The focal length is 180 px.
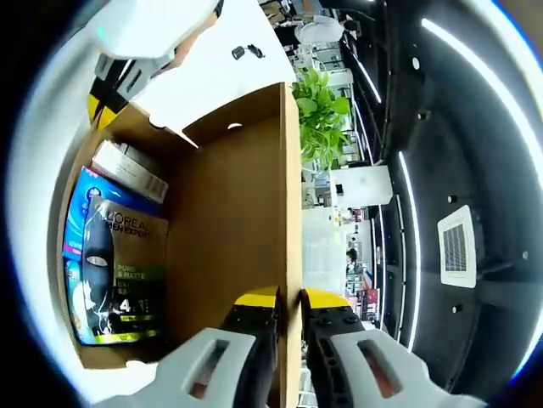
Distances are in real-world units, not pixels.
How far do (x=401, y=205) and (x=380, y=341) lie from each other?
17.306ft

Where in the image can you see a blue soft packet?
(85, 191)

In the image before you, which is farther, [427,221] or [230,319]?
[427,221]

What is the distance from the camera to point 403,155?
11.793 ft

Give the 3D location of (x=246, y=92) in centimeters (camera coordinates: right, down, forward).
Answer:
(-13.5, -41.7, 54.7)

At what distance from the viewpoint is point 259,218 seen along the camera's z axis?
0.524 ft

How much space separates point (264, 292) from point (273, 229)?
0.211 ft

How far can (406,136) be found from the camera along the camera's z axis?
3213 millimetres

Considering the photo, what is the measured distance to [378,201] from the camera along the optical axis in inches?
199.65

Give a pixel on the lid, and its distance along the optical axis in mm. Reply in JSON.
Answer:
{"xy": [229, 212], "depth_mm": 174}

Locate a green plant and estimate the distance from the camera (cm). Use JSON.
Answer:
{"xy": [321, 119], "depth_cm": 50.4}

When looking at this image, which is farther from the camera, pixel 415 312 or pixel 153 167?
pixel 415 312

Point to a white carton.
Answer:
(127, 170)

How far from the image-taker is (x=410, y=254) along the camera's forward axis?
11.521ft

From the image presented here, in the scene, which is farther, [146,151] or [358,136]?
[358,136]

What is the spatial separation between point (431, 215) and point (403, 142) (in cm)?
195.8

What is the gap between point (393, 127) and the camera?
382.6cm

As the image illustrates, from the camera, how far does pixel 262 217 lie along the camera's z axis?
6.26 inches

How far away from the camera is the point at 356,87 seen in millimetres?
5400

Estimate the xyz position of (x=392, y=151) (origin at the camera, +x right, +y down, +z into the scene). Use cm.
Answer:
(315.1, -158.5, 431.2)
